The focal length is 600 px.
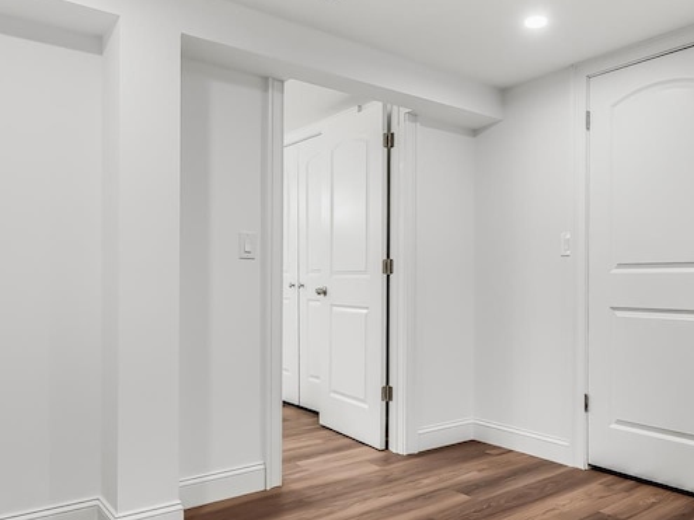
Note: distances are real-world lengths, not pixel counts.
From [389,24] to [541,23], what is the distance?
711 millimetres

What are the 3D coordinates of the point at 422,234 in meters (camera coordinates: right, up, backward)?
(0.47, 0.15, -3.60)

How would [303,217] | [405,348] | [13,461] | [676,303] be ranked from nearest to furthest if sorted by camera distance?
[13,461] < [676,303] < [405,348] < [303,217]

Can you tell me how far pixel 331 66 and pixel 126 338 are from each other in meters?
1.55

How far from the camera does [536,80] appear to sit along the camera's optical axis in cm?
351

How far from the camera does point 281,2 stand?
8.63 feet

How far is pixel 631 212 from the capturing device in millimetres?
2961

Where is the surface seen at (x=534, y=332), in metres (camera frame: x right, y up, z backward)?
(1.11, -0.43, -3.44)

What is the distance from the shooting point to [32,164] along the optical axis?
95.7 inches

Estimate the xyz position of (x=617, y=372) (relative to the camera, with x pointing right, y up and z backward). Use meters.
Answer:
(1.42, -0.59, -3.01)

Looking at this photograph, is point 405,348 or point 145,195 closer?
point 145,195

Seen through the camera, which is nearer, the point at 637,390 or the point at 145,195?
the point at 145,195

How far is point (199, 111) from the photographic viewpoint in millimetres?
2842

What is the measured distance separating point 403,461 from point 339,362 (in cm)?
94

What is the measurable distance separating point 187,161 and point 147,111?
0.40 m

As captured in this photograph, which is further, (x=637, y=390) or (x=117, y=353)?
(x=637, y=390)

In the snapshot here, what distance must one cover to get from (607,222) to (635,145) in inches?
16.1

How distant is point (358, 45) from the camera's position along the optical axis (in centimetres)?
303

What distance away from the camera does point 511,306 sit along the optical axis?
359cm

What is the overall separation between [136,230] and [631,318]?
2.36 metres

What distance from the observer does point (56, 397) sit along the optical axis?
2432mm

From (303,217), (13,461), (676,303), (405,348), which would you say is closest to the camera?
(13,461)

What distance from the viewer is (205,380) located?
2803 mm
